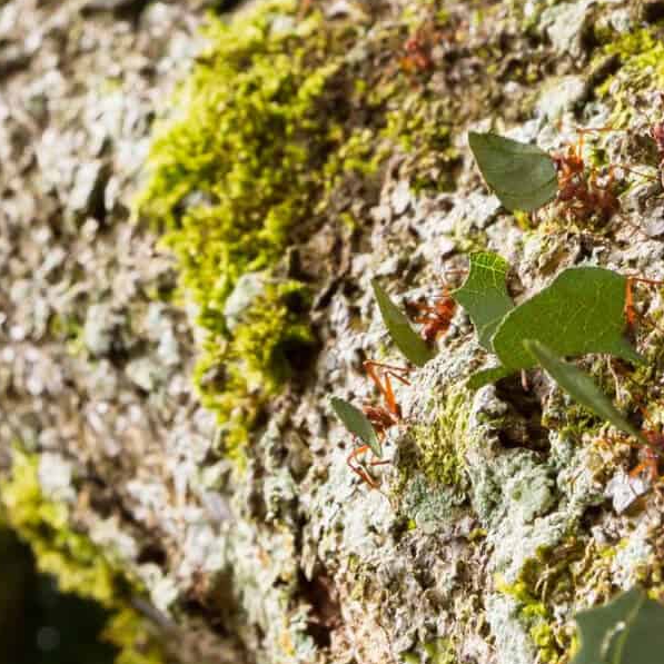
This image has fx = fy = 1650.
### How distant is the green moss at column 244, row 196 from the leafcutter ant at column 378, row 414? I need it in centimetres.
Roughly 4.3 cm in a straight line.

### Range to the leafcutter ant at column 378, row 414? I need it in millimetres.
173 mm from the camera.

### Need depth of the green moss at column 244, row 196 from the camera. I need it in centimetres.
I'd say 20.2 cm.

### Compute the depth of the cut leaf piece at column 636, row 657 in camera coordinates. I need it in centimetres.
13.8 cm or so.

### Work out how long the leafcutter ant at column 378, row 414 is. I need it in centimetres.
1.3 cm, roughly.

